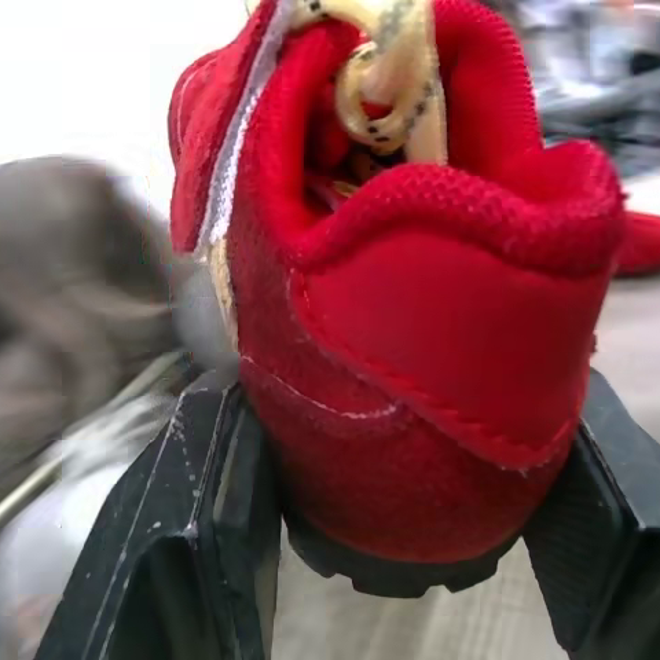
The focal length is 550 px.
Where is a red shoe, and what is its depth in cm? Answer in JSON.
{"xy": [415, 319], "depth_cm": 5.2}
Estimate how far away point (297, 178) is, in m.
0.058
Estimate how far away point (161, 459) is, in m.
0.063
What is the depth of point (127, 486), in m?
0.061
